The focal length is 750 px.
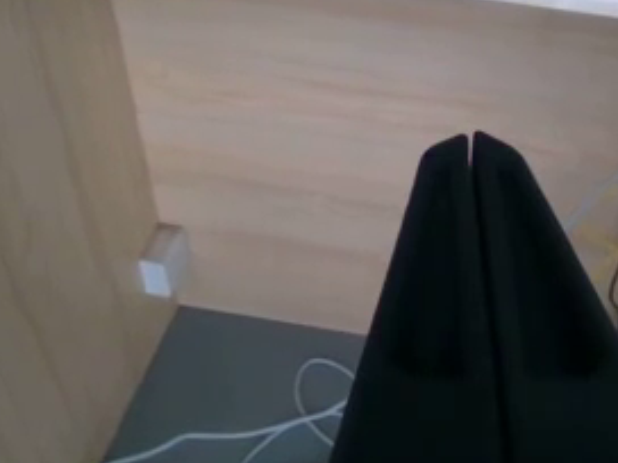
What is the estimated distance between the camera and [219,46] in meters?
0.985

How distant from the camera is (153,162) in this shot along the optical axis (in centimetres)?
116.6

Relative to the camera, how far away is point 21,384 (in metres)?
0.947

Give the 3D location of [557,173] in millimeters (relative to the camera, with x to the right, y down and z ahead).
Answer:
(361, -82, 1015)

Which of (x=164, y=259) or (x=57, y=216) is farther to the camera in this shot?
(x=164, y=259)

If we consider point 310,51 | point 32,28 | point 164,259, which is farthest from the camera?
point 164,259

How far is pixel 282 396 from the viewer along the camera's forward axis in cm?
129.2

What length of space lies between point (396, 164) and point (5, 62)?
20.73 inches

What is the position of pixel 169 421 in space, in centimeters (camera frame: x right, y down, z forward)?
(-22.1, 31.3, 128.1)

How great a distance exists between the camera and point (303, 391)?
51.00 inches

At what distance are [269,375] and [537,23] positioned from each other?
0.765 m

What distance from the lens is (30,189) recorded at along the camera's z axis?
869 mm

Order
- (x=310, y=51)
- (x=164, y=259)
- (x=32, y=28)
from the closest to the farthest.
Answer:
(x=32, y=28), (x=310, y=51), (x=164, y=259)

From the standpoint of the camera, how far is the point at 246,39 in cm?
96.6

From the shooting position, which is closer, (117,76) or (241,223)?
(117,76)

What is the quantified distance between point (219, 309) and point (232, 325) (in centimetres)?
4.4

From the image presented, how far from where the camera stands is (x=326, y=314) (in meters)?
1.362

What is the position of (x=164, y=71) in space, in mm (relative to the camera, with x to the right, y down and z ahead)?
(-191, -219, 1033)

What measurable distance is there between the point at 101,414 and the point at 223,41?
1.985 ft

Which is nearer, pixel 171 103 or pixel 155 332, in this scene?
pixel 171 103

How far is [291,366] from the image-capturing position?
132.4 centimetres

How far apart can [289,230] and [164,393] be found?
0.360 m

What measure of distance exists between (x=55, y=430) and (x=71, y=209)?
12.16 inches
